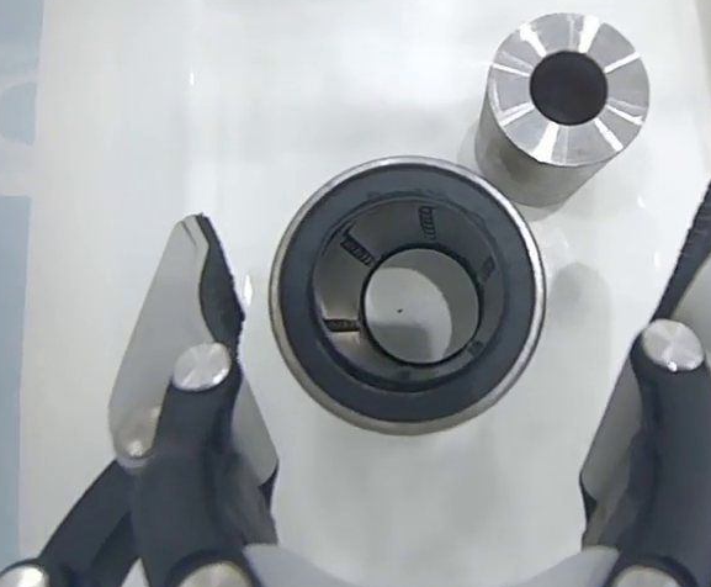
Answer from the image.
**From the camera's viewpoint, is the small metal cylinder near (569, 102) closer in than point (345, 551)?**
yes

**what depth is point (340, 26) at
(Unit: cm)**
around 18.3 cm

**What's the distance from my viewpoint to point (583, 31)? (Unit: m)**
around 0.123 m

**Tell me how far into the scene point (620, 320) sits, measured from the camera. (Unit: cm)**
around 16.8 cm

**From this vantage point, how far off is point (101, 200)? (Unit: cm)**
around 17.1 cm

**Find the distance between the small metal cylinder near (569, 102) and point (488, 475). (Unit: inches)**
around 4.2 in

